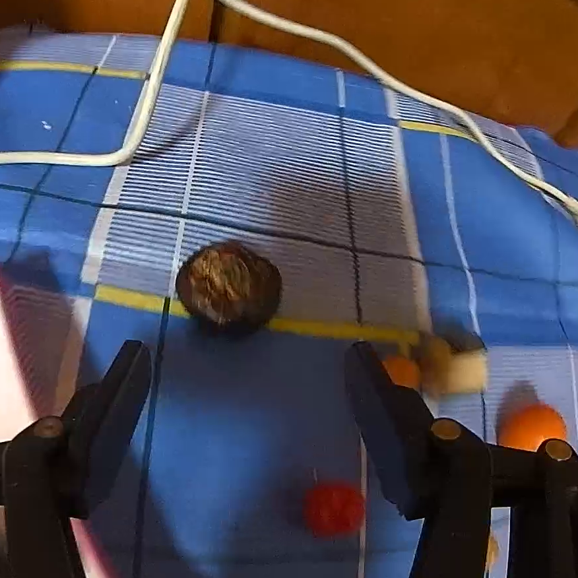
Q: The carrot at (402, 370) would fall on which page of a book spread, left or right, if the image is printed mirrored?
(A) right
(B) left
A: B
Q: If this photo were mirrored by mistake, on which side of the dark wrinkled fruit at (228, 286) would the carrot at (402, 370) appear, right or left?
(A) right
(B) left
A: B
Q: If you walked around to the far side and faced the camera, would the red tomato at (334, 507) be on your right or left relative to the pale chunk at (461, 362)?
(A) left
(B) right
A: B
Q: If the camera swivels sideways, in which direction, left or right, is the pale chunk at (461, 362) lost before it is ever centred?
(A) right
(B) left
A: B
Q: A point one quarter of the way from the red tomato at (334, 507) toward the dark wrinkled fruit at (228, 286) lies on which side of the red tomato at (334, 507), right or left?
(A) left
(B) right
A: A
